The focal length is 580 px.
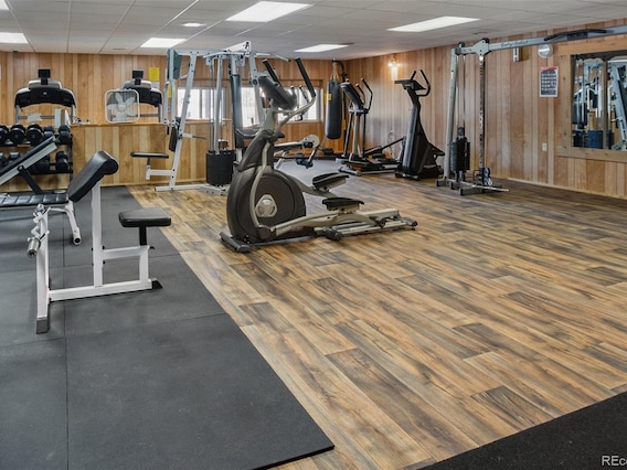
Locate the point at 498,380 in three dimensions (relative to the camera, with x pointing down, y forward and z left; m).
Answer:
(0.60, 2.40, -0.76)

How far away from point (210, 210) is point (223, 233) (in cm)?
151

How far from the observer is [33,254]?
2.94m

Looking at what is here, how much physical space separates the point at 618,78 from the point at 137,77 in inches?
259

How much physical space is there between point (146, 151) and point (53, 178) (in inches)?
50.1

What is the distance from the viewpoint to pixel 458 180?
7.84 meters

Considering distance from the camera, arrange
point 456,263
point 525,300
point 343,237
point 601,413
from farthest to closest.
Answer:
point 343,237 → point 456,263 → point 525,300 → point 601,413

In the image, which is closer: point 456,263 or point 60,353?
point 60,353

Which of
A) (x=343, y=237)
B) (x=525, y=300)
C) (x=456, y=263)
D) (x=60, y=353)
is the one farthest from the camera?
(x=343, y=237)

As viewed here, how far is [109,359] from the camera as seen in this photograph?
104 inches

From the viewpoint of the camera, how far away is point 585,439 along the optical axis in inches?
74.1

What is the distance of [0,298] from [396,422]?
8.43 ft

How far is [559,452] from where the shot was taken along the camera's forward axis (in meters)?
1.81

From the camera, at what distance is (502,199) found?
23.2 feet

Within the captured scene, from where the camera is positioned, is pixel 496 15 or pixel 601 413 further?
pixel 496 15

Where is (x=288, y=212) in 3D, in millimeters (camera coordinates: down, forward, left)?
(-189, 4886, 207)

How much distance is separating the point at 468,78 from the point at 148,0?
5496mm

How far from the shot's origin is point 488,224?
558 centimetres

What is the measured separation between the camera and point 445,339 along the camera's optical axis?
2835 millimetres

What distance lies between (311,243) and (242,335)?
6.81 ft

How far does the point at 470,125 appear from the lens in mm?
9557

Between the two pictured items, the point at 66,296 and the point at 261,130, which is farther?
the point at 261,130

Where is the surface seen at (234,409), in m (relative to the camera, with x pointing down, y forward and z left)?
(0.65, 2.17, 0.29)
